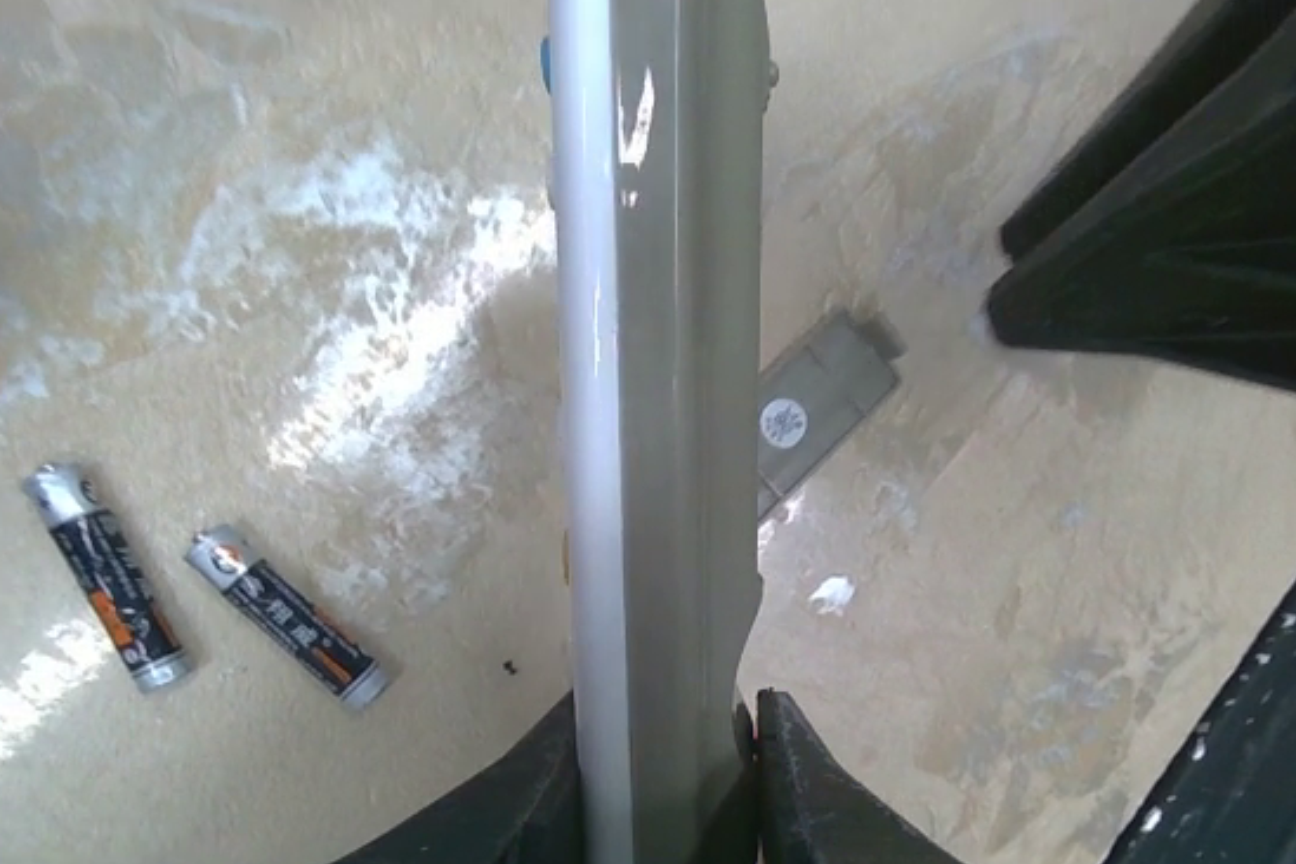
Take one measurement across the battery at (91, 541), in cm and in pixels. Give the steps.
Real size ≈ 4.3 cm
Endpoints: (47, 463), (171, 680)
Apparent size = √((171 − 47)² + (680 − 463)²) = 250 px
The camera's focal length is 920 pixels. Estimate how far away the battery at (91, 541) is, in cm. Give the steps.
Distance from the camera = focal length × real size ÷ apparent size = 920 × 4.3 ÷ 250 = 15.8 cm
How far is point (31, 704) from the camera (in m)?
0.165
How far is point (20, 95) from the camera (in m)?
0.163
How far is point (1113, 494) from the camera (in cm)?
24.4
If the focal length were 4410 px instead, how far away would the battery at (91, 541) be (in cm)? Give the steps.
Distance from the camera = focal length × real size ÷ apparent size = 4410 × 4.3 ÷ 250 = 75.9 cm
